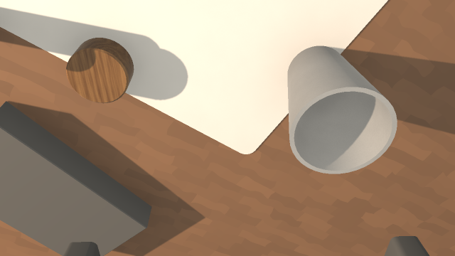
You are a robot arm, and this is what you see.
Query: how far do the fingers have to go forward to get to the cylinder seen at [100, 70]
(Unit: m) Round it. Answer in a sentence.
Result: To be level with the cylinder seen at [100, 70], the gripper must still advance 0.18 m.
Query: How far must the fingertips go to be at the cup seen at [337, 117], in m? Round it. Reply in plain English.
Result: Distance from the fingertips to the cup seen at [337, 117]: 0.19 m.
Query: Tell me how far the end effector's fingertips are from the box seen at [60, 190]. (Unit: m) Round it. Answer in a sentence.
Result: Distance from the claw tips to the box seen at [60, 190] is estimated at 0.27 m.
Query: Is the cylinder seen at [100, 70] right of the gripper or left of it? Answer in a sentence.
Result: With respect to the fingers, the cylinder seen at [100, 70] is located on the left.
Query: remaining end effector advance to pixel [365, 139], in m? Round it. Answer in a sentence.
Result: Along the tool axis, pixel [365, 139] sits beyond the tool tip by 0.13 m.
